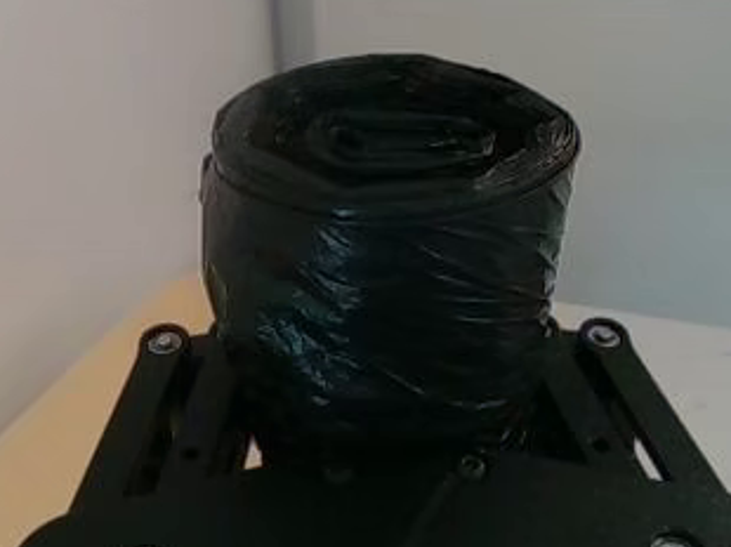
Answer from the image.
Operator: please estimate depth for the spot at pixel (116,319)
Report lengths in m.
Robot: approximately 0.641 m
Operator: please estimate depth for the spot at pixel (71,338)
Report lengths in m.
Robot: approximately 0.600 m
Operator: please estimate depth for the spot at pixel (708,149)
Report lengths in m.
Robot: approximately 0.760 m
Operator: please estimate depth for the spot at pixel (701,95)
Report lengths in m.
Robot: approximately 0.742 m
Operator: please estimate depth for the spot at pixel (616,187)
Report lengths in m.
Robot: approximately 0.790 m
